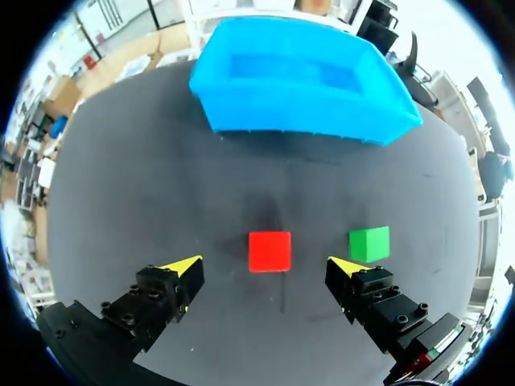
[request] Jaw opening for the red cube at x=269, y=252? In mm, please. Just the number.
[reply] 31
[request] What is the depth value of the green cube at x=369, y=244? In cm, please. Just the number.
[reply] 12.2
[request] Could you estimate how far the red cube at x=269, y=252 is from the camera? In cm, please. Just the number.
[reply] 11.5
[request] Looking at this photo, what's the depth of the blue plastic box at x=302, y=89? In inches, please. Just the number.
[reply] 4.1
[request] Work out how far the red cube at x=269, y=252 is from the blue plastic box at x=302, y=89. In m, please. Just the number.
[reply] 0.121
